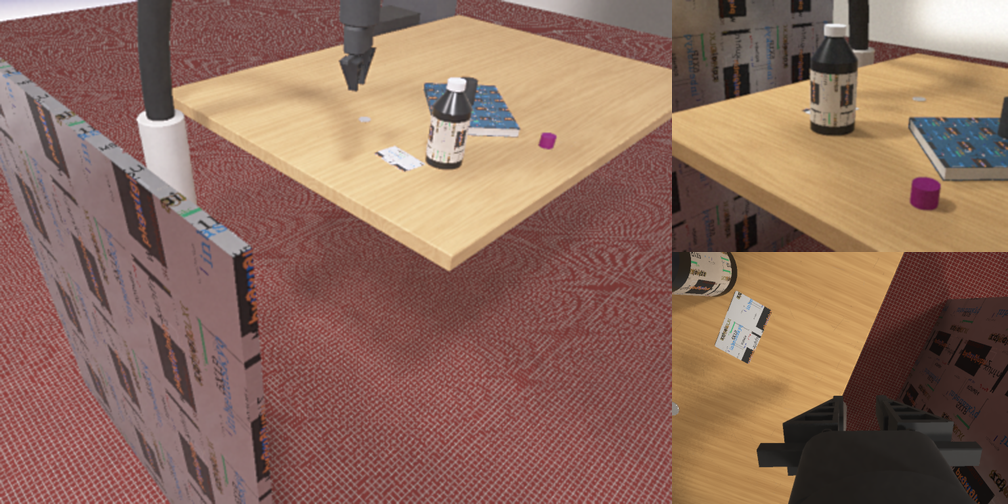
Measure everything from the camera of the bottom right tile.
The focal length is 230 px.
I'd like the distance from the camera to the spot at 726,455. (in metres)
0.385 metres

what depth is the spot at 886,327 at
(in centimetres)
103.3 centimetres

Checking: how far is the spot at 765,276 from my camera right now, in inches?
11.6 inches

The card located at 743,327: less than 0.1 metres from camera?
No

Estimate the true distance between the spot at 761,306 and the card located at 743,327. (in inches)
1.6 inches

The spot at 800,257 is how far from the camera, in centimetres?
28.6 centimetres

